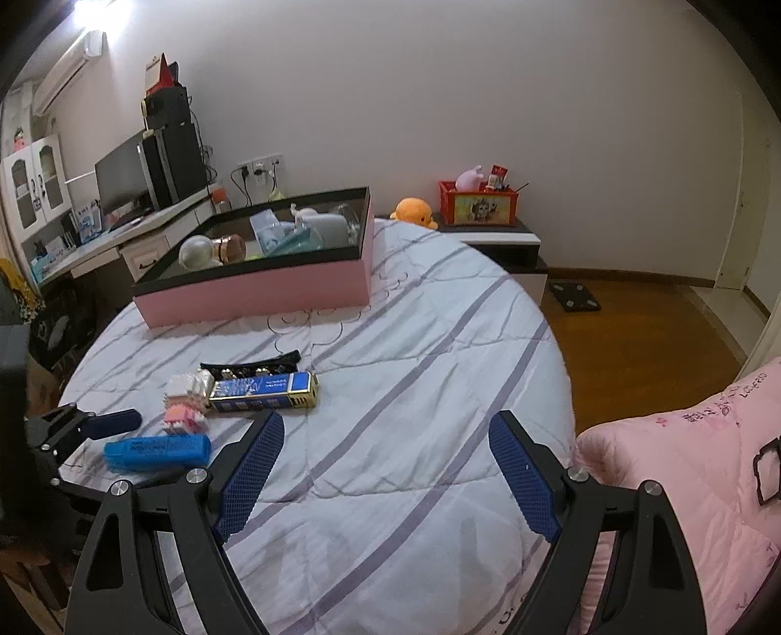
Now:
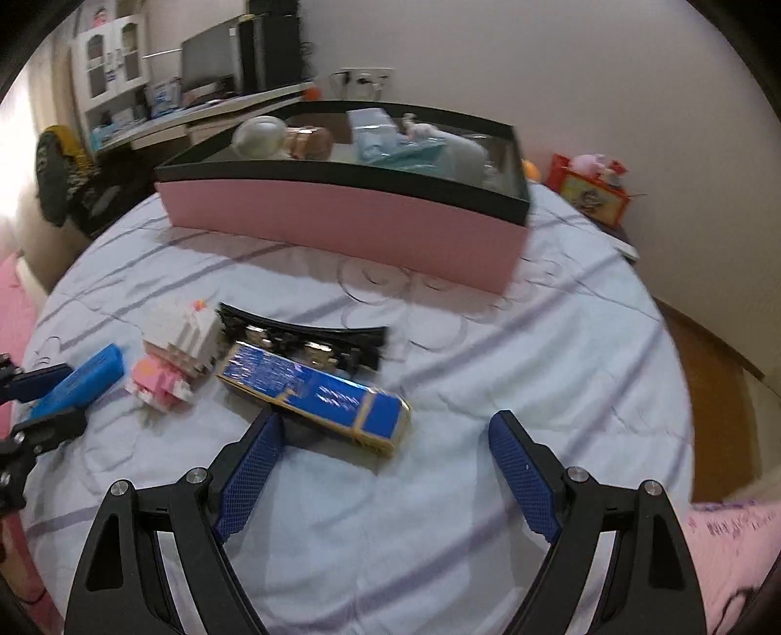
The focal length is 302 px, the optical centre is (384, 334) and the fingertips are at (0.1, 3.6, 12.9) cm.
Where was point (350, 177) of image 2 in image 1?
[259, 266]
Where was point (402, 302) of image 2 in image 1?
[306, 326]
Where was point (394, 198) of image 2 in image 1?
[289, 270]
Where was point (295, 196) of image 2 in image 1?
[230, 286]
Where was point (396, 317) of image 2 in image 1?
[304, 335]
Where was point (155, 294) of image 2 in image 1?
[157, 368]
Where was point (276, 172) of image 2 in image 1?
[214, 275]
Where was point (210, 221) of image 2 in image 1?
[178, 317]
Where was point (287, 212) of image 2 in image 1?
[228, 297]
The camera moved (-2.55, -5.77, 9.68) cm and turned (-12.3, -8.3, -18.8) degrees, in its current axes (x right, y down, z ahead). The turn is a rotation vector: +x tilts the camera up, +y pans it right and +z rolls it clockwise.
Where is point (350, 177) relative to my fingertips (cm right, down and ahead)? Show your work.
In image 1: (259, 266)
Lens distortion: too large to triangulate
Depth ≈ 13.5 cm
Right of the camera ≈ -1.7 cm
Down from the camera ≈ -7.8 cm
From the fingertips = (right, down, depth) - fingertips = (-1.7, -7.8, 13.5) - (0.1, 3.6, 12.9) = (-1.8, -11.4, 0.6) cm
Between the fingers? no
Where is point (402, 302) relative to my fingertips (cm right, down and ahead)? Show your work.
In image 1: (306, 326)
Lens distortion: small
Corrected for the turn = (306, 326) rotated by (12.3, 8.3, 18.8) degrees = (366, 244)
Shift in y = 244 - 302 = -58 px
Pixels from centre = 244 - 334 = -90 px
Depth = (focal length × move down - pixels from centre × move ahead) / shift = (302 × (-5.77) - (-90) × 9.68) / (-58) = (-1742.54 - (-871.2)) / (-58) = -871.34 / (-58) = 15.0 cm
Right of the camera = (x - centre x) × depth / focal length = (402 - 384) × 15.0 / 302 = 0.9 cm
Down from the camera = (y - centre y) × depth / focal length = (302 - 334) × 15.0 / 302 = -1.6 cm
From the fingertips = (right, down, depth) - fingertips = (0.9, -1.6, 15.0) - (0.1, 3.6, 12.9) = (0.8, -5.2, 2.1) cm
Between the fingers? no
